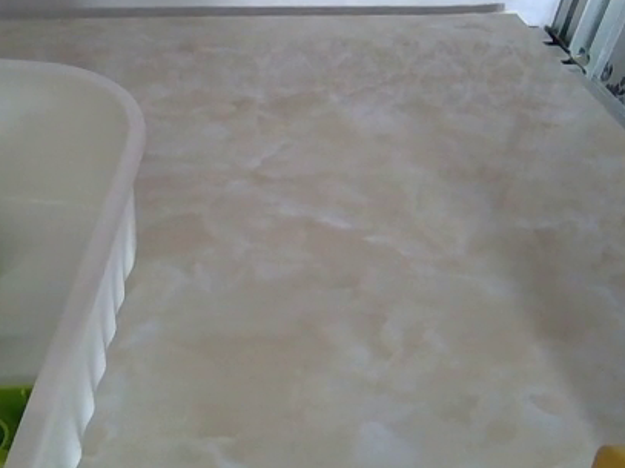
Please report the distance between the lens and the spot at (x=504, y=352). approximately 0.226 m
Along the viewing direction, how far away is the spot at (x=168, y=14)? approximately 0.433 m
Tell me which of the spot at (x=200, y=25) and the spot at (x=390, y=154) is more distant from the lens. the spot at (x=200, y=25)
